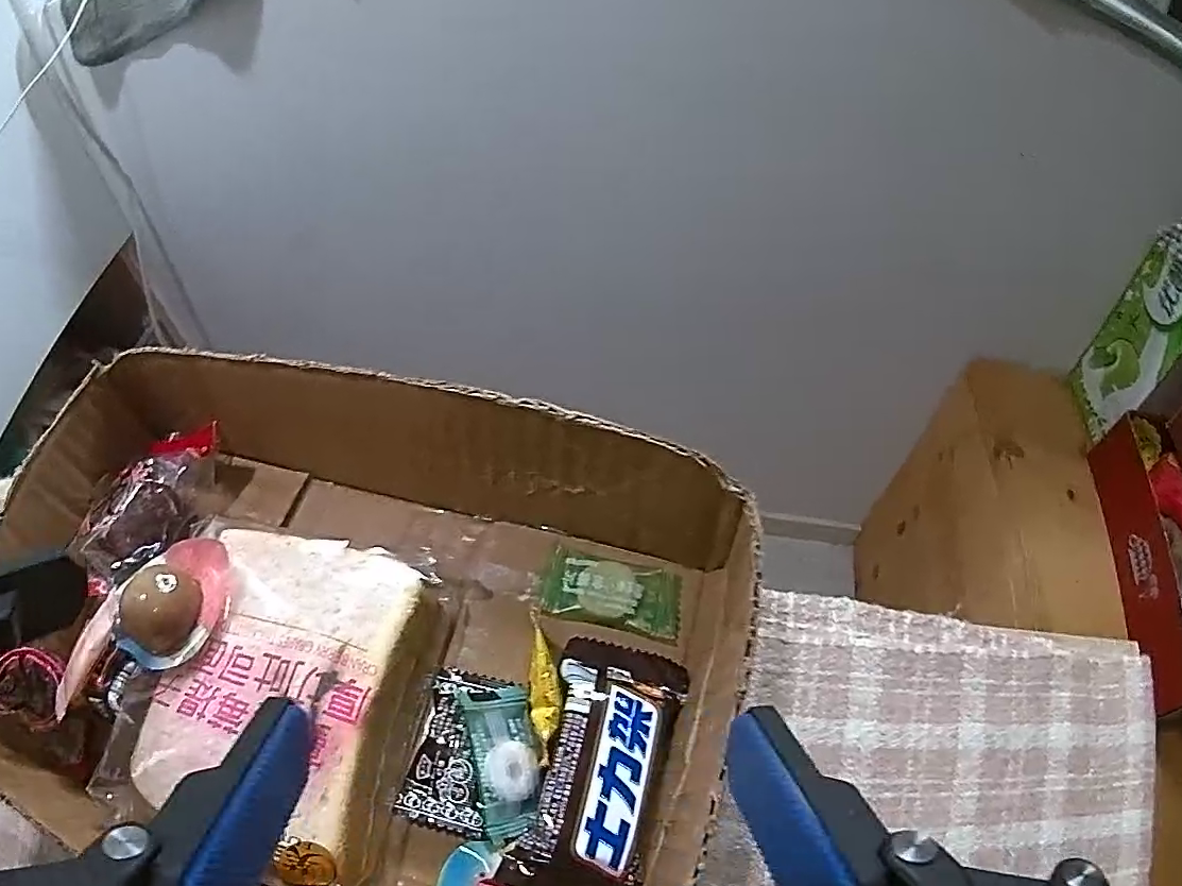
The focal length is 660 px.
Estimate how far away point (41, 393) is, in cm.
66.5
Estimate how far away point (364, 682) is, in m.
0.188
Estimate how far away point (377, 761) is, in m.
0.187
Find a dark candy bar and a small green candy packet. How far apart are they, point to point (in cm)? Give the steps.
Dark candy bar: pixel (583, 848), depth ≈ 16.2 cm
Small green candy packet: pixel (589, 589), depth ≈ 21.9 cm
Offset in the image plane ≈ 6.7 cm
Depth offset = 21.9 - 16.2 = 5.7 cm
Straight-line distance = sqrt(offset in the image plane^2 + depth offset^2) = sqrt(6.7^2 + 5.7^2) = 8.8 cm
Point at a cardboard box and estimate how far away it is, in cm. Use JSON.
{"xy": [364, 459], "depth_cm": 23.8}
